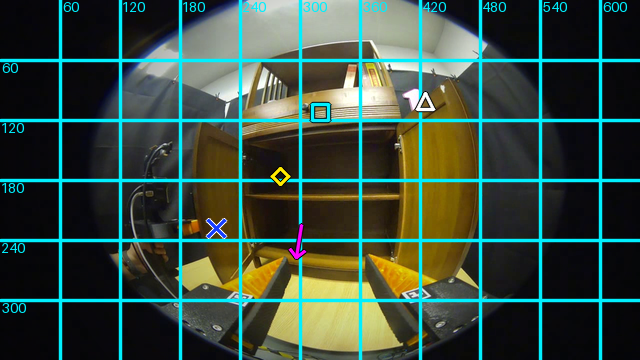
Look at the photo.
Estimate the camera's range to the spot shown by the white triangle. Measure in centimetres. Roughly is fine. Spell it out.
Twenty-one centimetres.
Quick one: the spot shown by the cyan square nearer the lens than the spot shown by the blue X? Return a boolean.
False
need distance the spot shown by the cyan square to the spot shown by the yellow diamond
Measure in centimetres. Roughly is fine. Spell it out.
Fifty-two centimetres.
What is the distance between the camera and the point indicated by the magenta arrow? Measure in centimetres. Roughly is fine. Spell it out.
Fifty-eight centimetres.
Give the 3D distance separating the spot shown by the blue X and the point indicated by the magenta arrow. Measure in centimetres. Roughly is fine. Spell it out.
Thirty-six centimetres.
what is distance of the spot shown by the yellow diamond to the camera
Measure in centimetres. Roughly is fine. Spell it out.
Eighty-eight centimetres.
